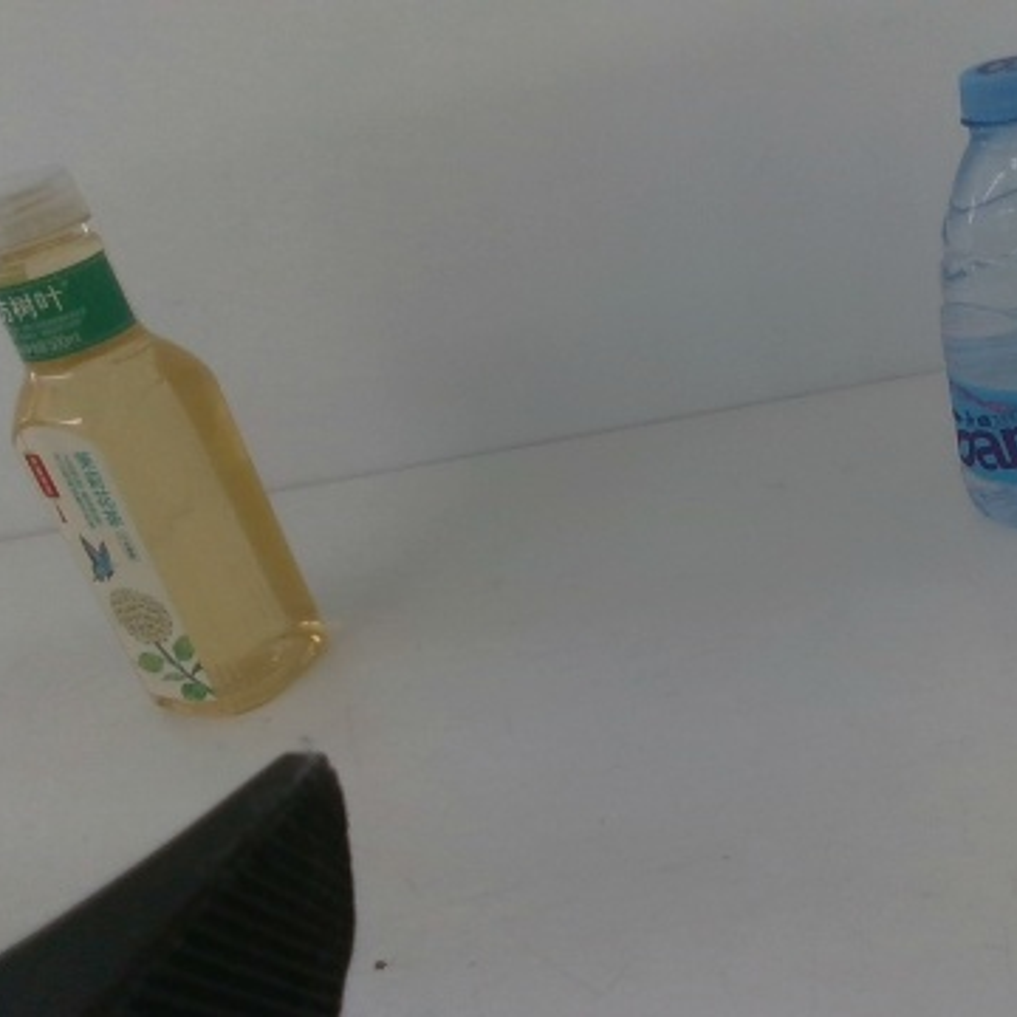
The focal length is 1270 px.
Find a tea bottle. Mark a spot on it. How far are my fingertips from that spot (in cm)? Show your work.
Where the fingertips would meet: at (731, 860), depth ≈ 11.9 cm
Tea bottle: at (148, 464), depth ≈ 44.4 cm
Ahead = object depth - fingertip depth = 44.4 - 11.9 = 32.5 cm
Right of the fingertips ≈ -18.2 cm
Down from the fingertips ≈ -5.0 cm
Distance = √(ahead² + right² + down²) = √(32.5² + (-18.2)² + (-5.0)²) = 37.6 cm
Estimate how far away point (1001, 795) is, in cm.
35.3
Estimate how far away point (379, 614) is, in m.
0.53
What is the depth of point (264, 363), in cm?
64.3
